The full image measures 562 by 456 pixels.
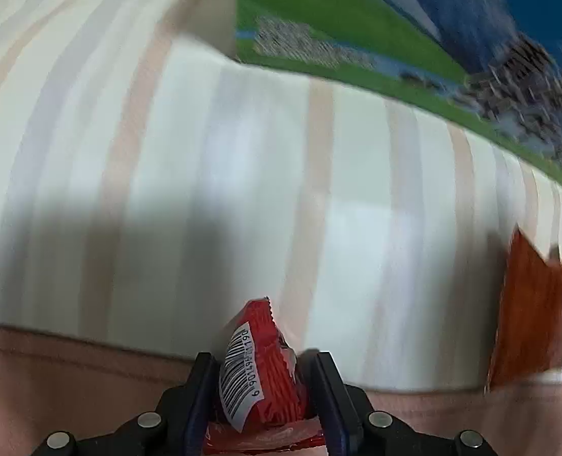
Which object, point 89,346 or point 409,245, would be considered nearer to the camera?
point 89,346

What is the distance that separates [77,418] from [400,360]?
14.9cm

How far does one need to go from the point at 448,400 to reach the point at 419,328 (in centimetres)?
4.8

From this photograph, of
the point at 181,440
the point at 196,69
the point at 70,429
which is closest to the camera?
the point at 181,440

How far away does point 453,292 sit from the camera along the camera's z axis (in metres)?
0.142

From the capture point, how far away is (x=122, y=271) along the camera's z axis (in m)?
0.112

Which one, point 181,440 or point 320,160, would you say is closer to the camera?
point 181,440

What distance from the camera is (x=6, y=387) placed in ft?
0.282

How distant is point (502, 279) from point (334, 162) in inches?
4.85

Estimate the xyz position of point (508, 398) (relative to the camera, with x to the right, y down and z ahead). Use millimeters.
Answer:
(148, 99, 137)

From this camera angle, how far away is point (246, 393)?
9.0 cm

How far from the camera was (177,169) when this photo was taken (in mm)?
126

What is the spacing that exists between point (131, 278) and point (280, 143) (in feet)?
0.280

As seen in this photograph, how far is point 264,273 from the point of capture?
0.409 feet

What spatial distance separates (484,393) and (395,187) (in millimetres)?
130

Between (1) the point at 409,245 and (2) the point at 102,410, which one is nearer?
(2) the point at 102,410

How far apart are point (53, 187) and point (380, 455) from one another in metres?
0.155

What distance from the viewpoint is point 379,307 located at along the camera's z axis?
0.132 metres

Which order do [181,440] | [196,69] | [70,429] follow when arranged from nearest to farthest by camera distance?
[181,440] → [70,429] → [196,69]

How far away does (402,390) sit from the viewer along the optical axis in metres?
0.126

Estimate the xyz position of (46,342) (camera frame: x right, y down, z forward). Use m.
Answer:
(-0.098, 0.044, 0.097)

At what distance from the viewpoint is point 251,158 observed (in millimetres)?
134

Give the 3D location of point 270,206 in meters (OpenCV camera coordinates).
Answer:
(-0.004, -0.009, 0.131)
